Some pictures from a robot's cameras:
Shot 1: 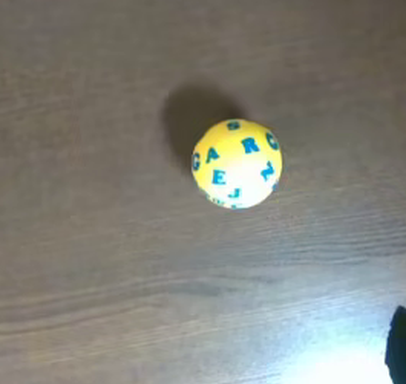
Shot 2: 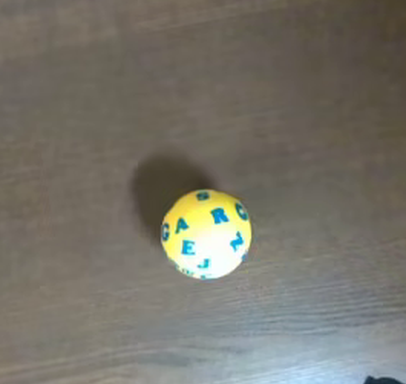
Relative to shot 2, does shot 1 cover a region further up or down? down
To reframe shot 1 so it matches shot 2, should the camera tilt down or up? up
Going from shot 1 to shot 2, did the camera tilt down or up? up
